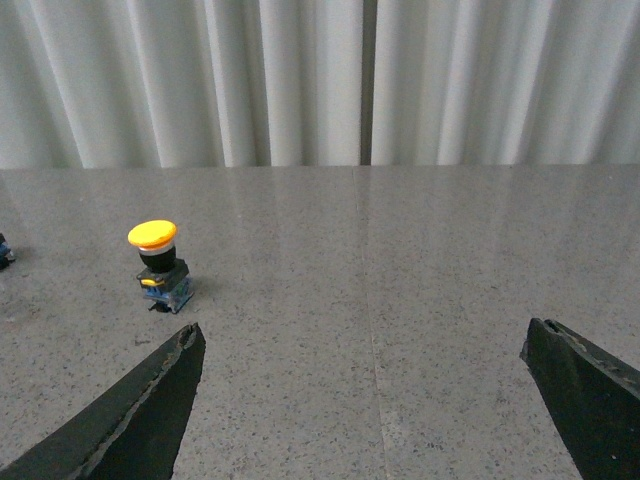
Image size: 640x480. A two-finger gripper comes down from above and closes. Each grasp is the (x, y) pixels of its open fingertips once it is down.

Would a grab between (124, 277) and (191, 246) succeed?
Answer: Yes

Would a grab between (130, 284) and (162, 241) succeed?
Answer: Yes

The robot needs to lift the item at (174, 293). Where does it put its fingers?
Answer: [[122, 269], [194, 252]]

